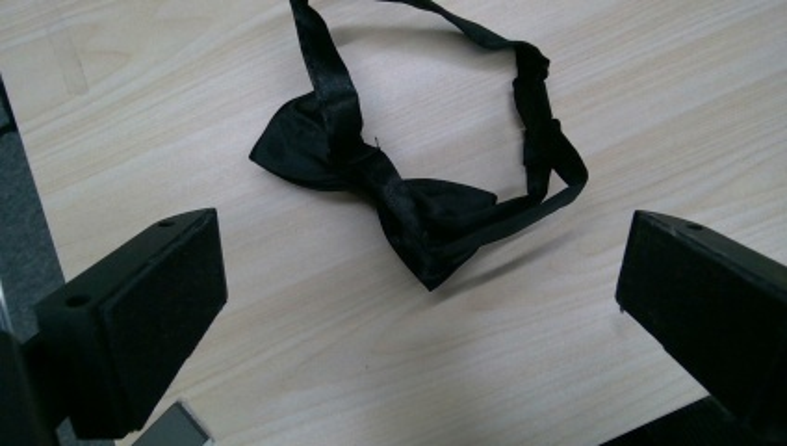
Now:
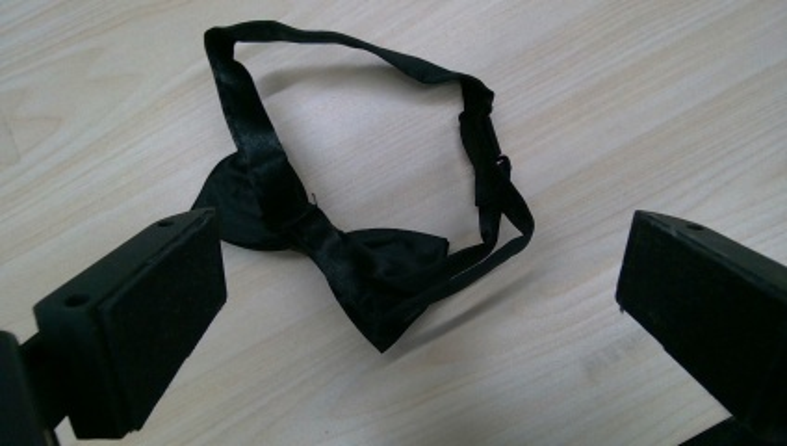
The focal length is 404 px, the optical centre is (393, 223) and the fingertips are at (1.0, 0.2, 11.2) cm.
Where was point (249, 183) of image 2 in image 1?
[320, 120]
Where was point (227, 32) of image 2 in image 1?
out of view
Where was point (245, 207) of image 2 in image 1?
[308, 147]
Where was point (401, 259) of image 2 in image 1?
[452, 208]
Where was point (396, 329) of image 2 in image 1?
[444, 270]
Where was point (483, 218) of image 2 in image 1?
[531, 176]
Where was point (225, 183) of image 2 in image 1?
[289, 124]
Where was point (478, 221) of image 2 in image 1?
[525, 179]
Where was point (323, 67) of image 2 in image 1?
[385, 27]
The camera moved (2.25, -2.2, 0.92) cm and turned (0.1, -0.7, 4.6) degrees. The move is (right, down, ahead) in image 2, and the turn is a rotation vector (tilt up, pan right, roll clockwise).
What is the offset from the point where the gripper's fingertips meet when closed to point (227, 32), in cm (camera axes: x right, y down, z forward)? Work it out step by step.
In image 1: out of view, so can't triangulate
Depth ≈ 15.1 cm
Right of the camera = (x - centre x) * depth / focal length = (227 - 393) * 15.1 / 404 = -6.2 cm
Down from the camera = (y - centre y) * depth / focal length = (32 - 223) * 15.1 / 404 = -7.1 cm
Offset = (right, down, depth) - fingertips = (-6.2, -7.1, 15.1) - (1.0, 0.2, 11.2) = (-7.2, -7.3, 3.9) cm
Between the fingers? no
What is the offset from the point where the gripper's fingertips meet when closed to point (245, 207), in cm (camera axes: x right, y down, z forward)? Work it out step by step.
In image 1: (308, 147)
Lens distortion: small
Corrected for the turn = (308, 147) rotated by (-0.1, 0.7, -4.6) degrees = (307, 155)
Parallax in x = 307 - 245 = 62 px
Pixels from centre = 307 - 393 = -86 px
Depth = (focal length * move right - pixels from centre * move ahead) / parallax = (404 * 2.25 - (-86) * 0.92) / 62 = (909 - (-79.12)) / 62 = 988.12 / 62 = 15.9 cm
Right of the camera = (x - centre x) * depth / focal length = (245 - 393) * 15.9 / 404 = -5.8 cm
Down from the camera = (y - centre y) * depth / focal length = (207 - 223) * 15.9 / 404 = -0.6 cm
Offset = (right, down, depth) - fingertips = (-5.8, -0.6, 15.9) - (1.0, 0.2, 11.2) = (-6.8, -0.8, 4.7) cm
Between the fingers? no
